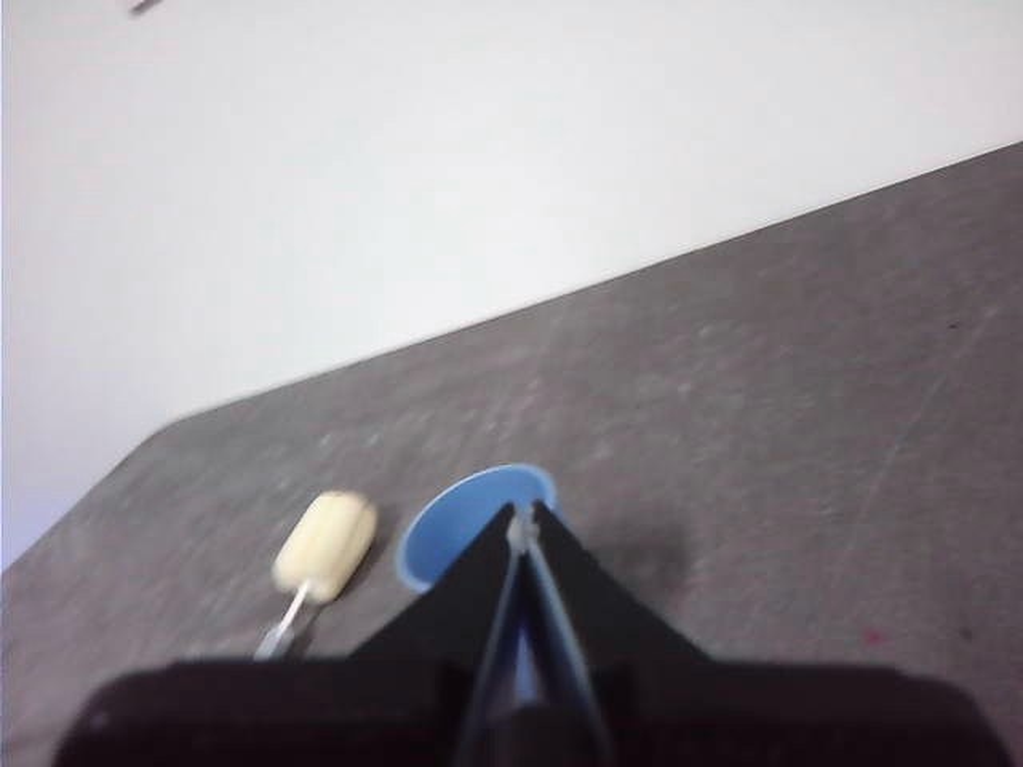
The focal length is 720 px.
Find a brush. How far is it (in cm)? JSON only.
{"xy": [325, 548], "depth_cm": 51.0}
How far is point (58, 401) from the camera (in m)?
1.082
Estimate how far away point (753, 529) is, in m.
0.406
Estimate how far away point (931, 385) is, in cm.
43.9
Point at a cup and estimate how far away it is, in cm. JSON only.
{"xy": [464, 521], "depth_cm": 38.0}
